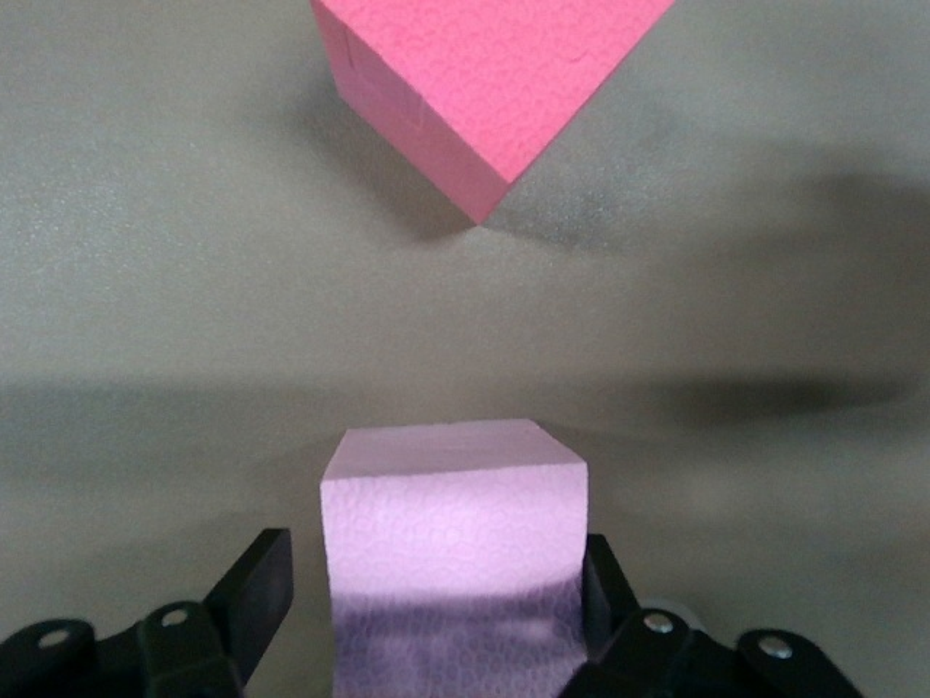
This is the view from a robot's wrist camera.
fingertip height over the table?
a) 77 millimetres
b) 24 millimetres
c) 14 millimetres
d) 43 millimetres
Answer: b) 24 millimetres
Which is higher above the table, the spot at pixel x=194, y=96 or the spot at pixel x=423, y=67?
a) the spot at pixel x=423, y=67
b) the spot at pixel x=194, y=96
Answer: a) the spot at pixel x=423, y=67
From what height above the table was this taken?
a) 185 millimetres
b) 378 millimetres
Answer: a) 185 millimetres
